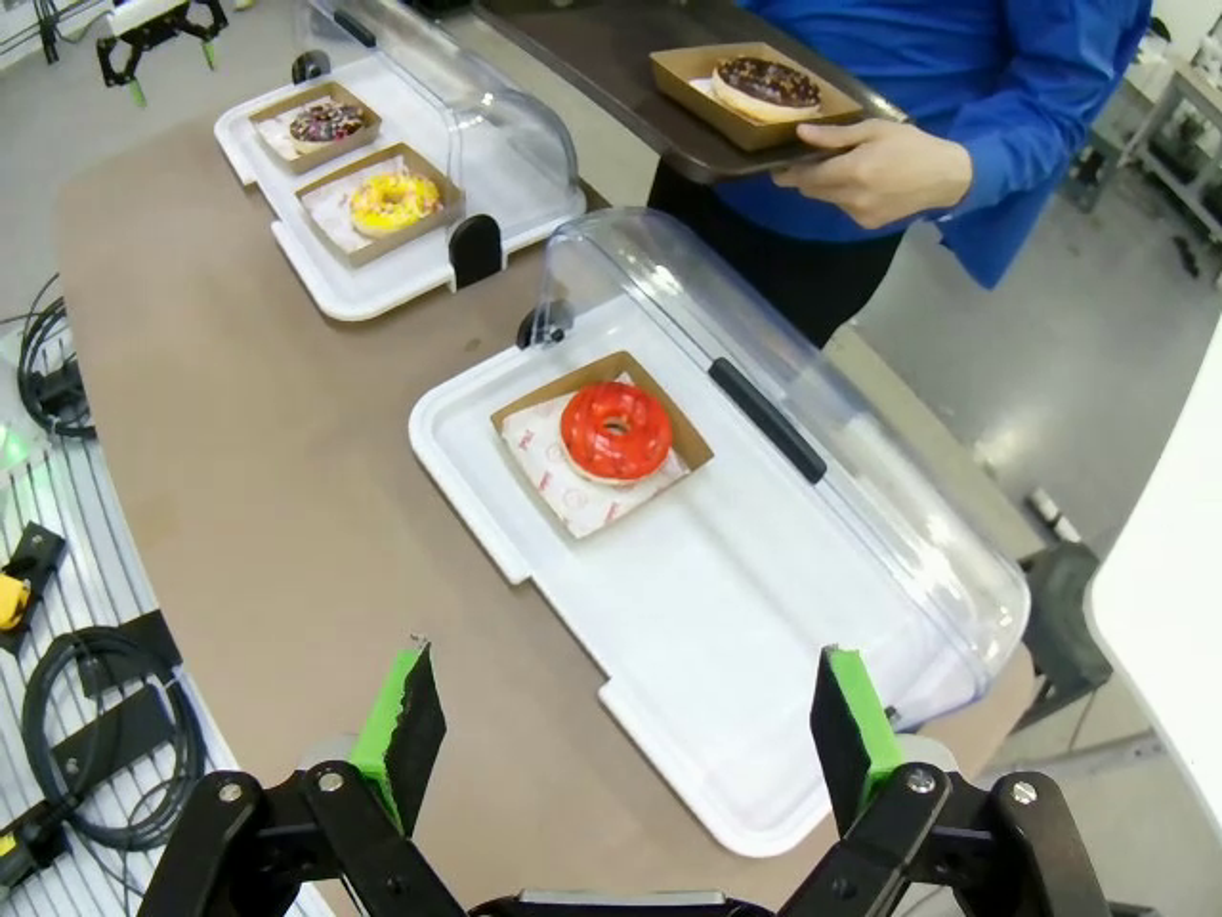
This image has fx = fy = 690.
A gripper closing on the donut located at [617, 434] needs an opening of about 9.0 centimetres.
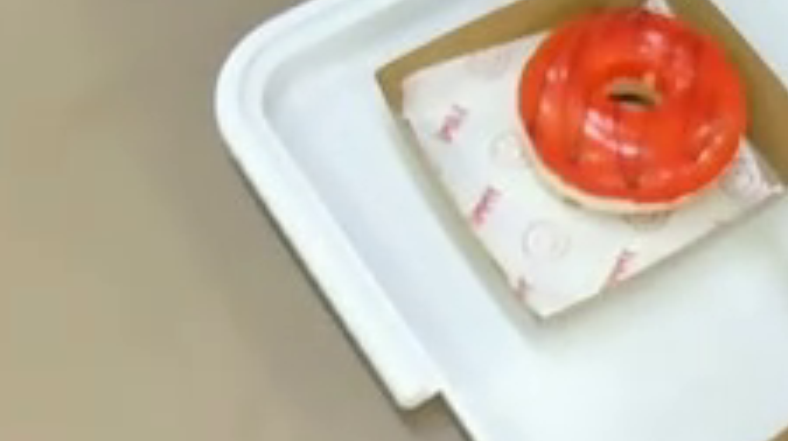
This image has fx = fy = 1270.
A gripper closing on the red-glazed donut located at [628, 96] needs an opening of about 9.0 centimetres.
